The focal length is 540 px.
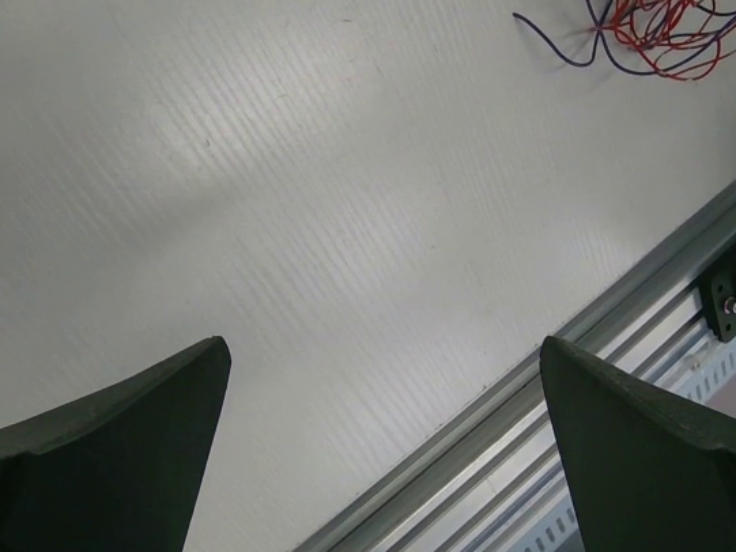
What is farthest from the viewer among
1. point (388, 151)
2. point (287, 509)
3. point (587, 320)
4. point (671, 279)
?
point (671, 279)

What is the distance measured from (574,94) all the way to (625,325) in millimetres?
171

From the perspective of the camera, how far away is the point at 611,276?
35.9 cm

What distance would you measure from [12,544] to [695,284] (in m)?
0.447

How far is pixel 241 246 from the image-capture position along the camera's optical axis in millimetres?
250

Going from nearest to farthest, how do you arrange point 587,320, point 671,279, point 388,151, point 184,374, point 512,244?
point 184,374 < point 388,151 < point 512,244 < point 587,320 < point 671,279

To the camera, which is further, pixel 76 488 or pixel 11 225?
pixel 11 225

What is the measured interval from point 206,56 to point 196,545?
238 mm

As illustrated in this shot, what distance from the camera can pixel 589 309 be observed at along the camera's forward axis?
35.9 cm

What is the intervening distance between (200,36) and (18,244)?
11.1 centimetres

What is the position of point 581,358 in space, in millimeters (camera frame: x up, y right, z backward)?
(-19, 49, -121)

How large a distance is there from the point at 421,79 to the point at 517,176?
0.082 metres

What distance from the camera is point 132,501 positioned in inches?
3.79

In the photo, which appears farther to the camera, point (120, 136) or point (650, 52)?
point (650, 52)

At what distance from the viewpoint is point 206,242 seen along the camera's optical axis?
0.243m

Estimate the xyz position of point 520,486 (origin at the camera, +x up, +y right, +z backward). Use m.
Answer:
(-0.148, 0.108, -0.368)

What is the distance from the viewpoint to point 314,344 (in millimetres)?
277

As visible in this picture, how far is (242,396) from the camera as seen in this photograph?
267 mm

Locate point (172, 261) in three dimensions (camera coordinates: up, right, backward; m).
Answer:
(0.006, -0.087, -0.239)

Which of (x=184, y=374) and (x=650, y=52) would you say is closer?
(x=184, y=374)

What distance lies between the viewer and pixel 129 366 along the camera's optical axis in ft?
0.793

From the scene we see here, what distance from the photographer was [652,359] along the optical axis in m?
0.399

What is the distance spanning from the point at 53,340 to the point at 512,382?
258 millimetres
